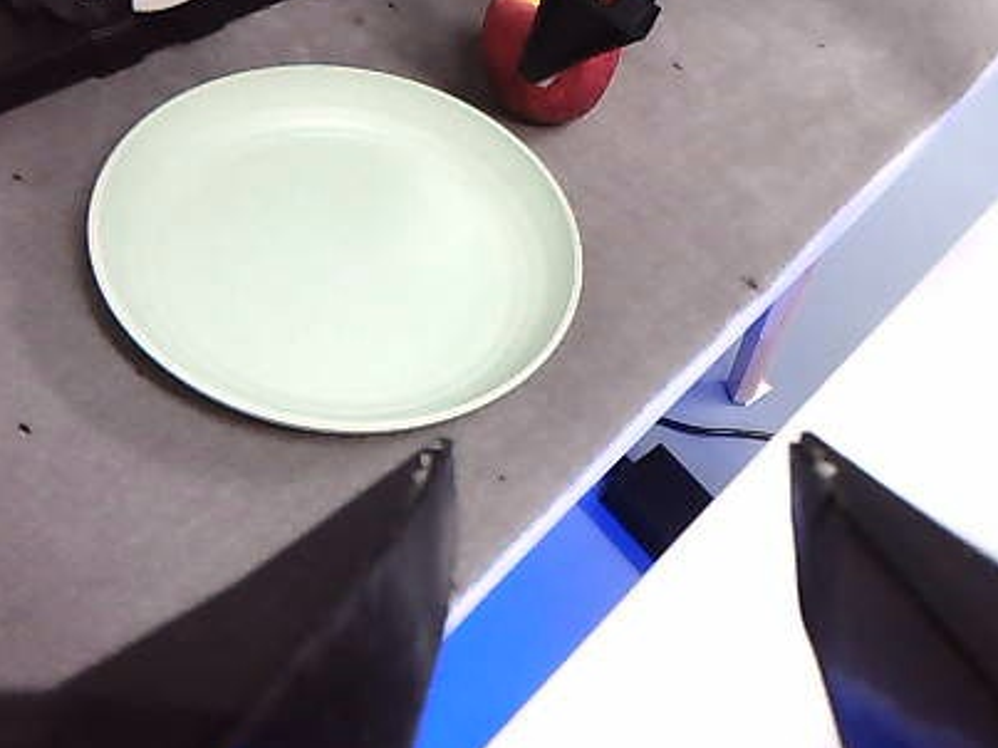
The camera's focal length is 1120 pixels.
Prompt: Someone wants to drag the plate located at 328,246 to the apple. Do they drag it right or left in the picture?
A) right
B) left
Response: A

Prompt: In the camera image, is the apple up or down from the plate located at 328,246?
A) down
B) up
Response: B

